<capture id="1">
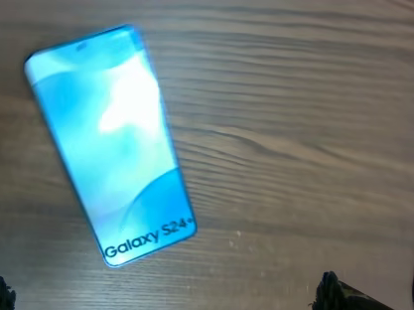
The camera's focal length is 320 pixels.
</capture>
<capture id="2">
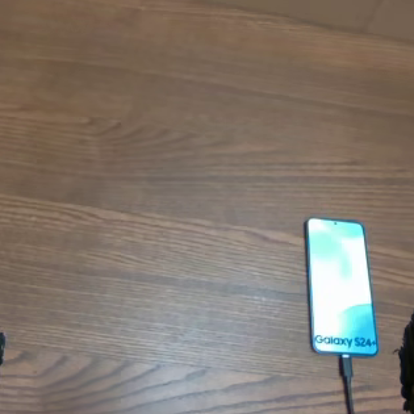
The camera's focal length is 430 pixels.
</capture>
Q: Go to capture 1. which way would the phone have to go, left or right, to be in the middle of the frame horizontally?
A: Right
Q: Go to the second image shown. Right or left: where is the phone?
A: Right
